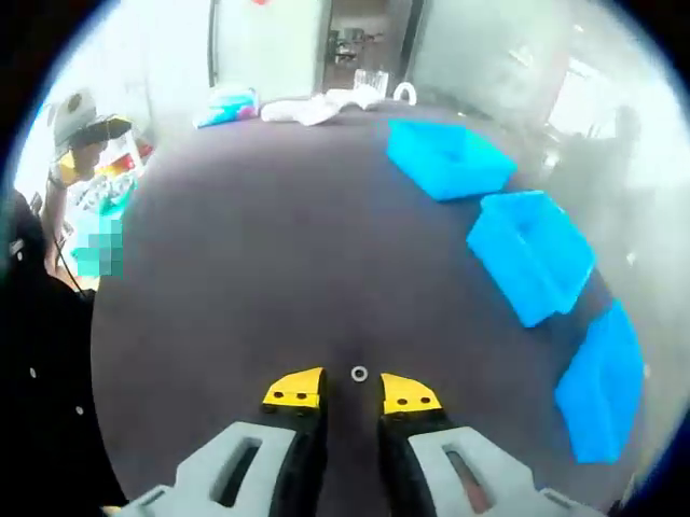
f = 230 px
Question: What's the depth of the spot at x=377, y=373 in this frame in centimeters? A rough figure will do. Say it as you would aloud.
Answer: Thirteen centimetres.

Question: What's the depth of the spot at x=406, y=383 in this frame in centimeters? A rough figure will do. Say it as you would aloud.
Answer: Nine centimetres.

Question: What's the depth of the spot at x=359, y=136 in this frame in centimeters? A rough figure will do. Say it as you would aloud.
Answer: Thirty-two centimetres.

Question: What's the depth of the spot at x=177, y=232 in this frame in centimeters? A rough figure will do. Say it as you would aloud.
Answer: Seventeen centimetres.

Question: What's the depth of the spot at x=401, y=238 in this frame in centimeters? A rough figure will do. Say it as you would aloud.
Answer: Twenty centimetres.

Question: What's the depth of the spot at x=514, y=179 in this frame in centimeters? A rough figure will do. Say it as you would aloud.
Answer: Thirty-five centimetres.

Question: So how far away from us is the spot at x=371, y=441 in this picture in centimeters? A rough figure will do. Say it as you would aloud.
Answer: Ten centimetres.

